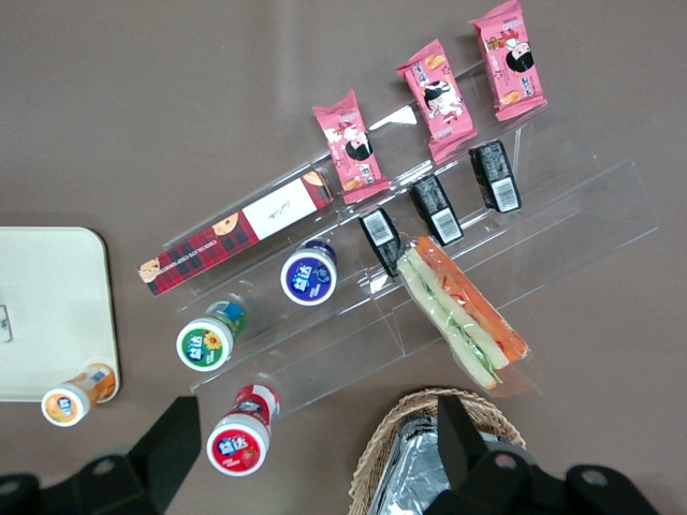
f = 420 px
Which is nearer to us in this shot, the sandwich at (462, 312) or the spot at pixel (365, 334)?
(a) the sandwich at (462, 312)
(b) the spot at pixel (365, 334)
(a) the sandwich at (462, 312)

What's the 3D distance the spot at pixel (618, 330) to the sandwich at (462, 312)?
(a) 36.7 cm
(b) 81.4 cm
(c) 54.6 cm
(a) 36.7 cm

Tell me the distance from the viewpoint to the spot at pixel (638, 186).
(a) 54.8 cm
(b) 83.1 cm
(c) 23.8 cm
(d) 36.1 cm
(a) 54.8 cm

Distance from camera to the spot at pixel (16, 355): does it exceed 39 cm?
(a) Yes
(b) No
(a) Yes

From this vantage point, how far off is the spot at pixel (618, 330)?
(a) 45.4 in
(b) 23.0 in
(b) 23.0 in

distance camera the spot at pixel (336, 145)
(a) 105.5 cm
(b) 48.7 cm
(b) 48.7 cm

